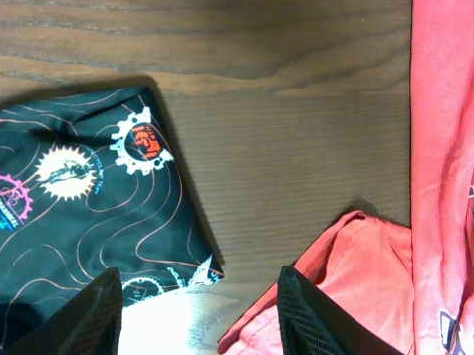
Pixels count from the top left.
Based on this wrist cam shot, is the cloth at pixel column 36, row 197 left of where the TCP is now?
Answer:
Yes.
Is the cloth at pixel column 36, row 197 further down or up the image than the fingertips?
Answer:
Up.
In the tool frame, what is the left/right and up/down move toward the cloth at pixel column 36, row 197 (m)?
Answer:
0.124 meters left; 0.046 meters down.
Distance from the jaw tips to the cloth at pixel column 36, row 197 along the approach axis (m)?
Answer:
0.143 meters.
